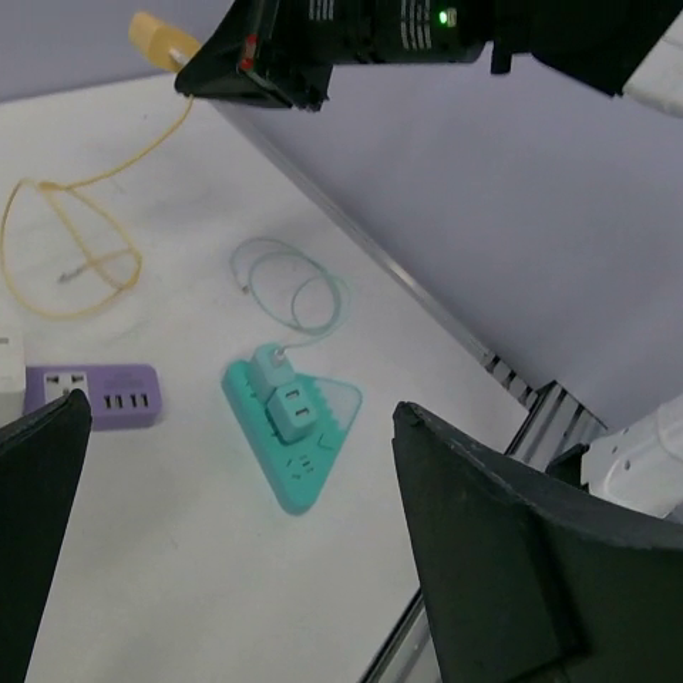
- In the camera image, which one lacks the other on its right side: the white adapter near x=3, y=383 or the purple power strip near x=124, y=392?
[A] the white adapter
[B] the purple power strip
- B
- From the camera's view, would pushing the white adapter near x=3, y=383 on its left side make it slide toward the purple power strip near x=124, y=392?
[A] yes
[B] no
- A
